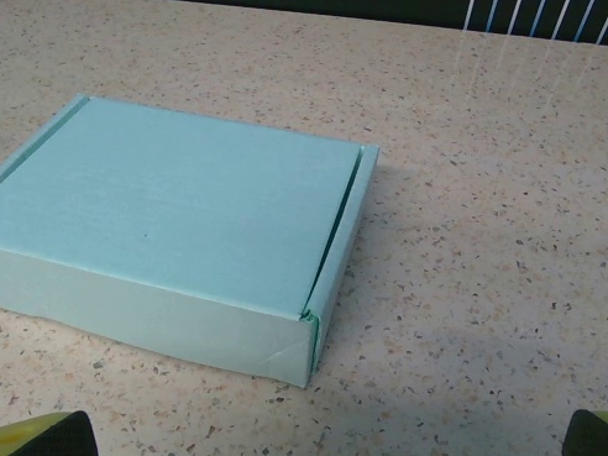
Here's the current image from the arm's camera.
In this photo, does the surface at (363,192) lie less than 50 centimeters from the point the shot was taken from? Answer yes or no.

yes

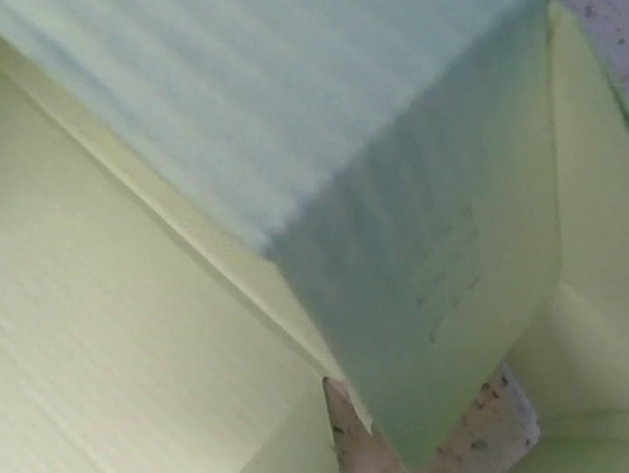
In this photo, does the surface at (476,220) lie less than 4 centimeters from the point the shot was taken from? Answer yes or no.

no

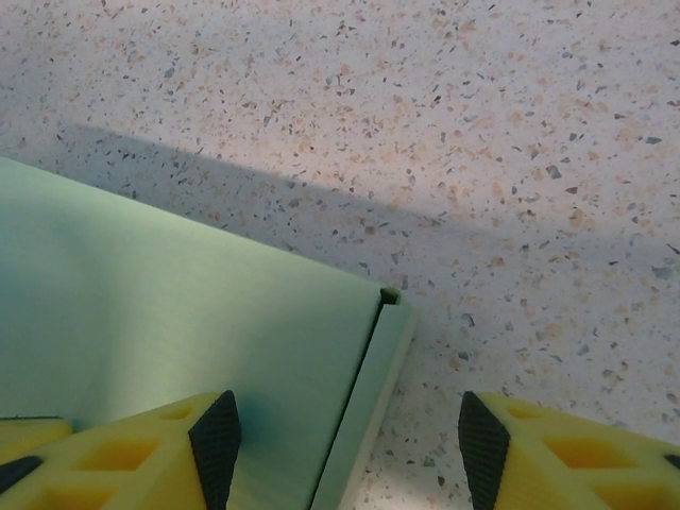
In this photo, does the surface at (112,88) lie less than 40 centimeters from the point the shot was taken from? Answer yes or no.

yes

